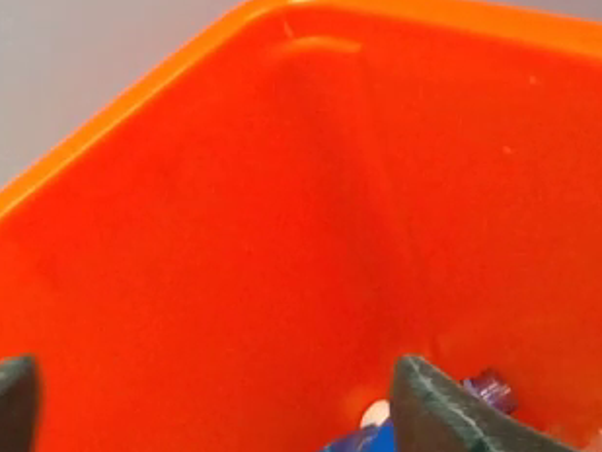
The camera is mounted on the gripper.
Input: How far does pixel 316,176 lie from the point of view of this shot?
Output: 41.3 centimetres
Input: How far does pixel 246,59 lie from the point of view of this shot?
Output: 36.7 centimetres
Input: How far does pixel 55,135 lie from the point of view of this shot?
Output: 44.2 centimetres
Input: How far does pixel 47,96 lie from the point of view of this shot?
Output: 42.6 centimetres
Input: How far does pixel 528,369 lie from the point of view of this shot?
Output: 41.1 centimetres
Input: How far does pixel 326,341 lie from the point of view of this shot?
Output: 45.5 centimetres
